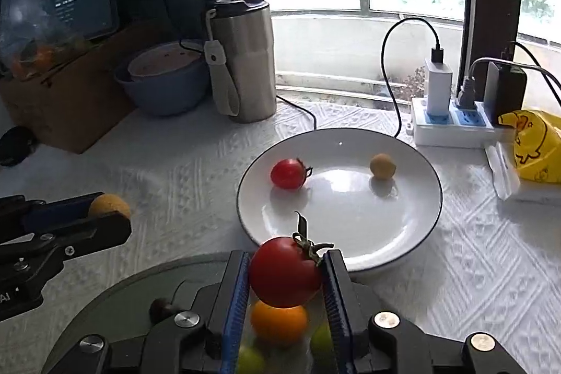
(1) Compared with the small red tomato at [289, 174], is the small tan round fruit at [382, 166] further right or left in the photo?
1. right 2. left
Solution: 1. right
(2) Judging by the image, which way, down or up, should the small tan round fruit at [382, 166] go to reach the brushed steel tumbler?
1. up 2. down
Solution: 1. up
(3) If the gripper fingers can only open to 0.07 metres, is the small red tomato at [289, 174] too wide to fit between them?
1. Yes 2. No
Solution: 2. No
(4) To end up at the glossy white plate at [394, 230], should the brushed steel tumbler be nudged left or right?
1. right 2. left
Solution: 1. right
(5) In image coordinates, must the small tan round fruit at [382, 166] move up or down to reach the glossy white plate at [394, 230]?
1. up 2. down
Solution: 2. down
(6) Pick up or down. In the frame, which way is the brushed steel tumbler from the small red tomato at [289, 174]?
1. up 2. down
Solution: 1. up
